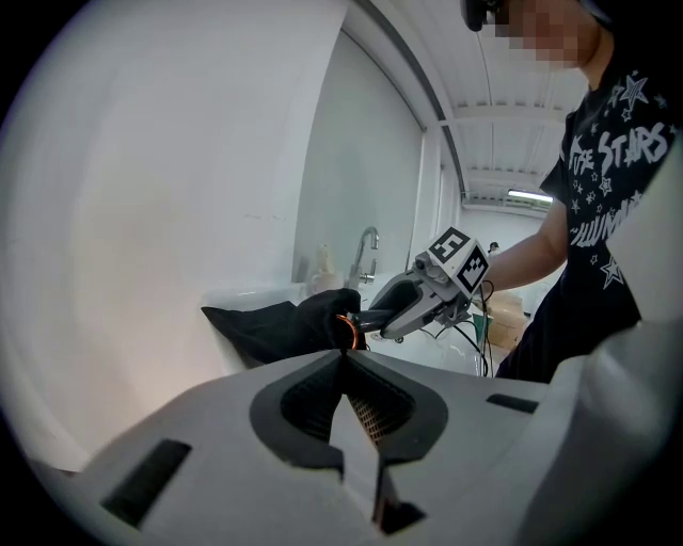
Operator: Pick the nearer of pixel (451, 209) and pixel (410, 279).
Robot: Pixel (410, 279).
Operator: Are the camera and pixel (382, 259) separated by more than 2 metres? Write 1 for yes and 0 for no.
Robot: 0
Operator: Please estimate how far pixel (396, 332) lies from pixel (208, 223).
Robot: About 0.433 metres.
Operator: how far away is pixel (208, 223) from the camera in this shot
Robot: About 0.294 metres.
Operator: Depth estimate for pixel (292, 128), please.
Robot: About 0.376 metres.
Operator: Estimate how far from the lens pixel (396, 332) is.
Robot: About 0.220 metres.
